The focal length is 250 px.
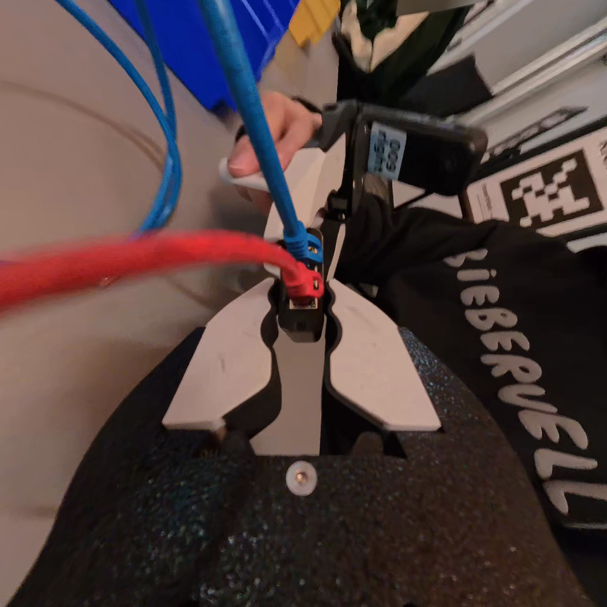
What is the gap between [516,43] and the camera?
277.5cm

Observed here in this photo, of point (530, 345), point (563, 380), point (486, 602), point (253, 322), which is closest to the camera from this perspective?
point (486, 602)

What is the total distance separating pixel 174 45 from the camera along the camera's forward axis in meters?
0.240

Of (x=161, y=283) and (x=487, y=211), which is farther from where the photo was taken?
(x=487, y=211)

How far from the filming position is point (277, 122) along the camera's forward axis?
0.567ft

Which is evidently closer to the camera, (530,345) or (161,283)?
(161,283)

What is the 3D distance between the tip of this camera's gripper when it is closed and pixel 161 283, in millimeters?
133

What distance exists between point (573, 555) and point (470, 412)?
32.1cm

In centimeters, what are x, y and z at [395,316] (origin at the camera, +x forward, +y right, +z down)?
(37.7, 13.6, 2.0)

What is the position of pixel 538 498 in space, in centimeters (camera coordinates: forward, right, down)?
(24.4, 22.6, 18.6)

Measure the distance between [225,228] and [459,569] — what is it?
284mm

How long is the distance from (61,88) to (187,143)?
9.5 centimetres

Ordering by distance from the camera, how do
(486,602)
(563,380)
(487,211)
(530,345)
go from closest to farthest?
(486,602), (563,380), (530,345), (487,211)

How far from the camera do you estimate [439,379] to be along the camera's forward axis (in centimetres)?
7.3

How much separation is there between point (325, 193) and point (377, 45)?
893mm

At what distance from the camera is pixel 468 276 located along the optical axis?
1.188ft

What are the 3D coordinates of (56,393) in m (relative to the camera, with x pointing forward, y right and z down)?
(0.148, -0.144, 0.053)

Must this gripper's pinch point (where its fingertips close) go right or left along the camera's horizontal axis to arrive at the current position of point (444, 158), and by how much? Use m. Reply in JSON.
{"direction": "right", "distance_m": 0.100}

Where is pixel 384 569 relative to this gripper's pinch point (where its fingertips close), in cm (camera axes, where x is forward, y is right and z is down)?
(-10.4, 1.3, 5.1)

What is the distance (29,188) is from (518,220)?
854 millimetres

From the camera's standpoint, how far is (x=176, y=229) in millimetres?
228

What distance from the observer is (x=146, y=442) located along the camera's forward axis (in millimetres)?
59

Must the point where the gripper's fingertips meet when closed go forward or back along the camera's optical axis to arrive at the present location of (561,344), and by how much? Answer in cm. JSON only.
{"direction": "forward", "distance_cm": 15.4}

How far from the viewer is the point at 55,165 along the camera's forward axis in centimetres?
17.1

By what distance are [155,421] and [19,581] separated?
6.30 inches

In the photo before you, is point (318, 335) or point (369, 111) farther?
point (369, 111)

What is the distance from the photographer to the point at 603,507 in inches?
8.87
